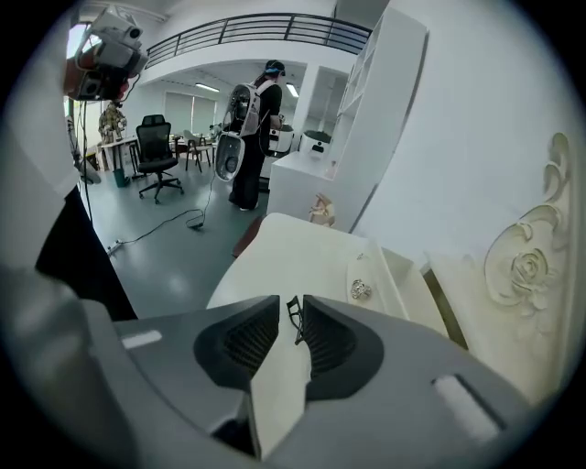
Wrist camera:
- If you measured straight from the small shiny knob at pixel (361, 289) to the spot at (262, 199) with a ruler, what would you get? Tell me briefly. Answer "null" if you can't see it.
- Estimated: 1.881 metres.
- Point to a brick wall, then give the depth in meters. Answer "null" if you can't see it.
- null
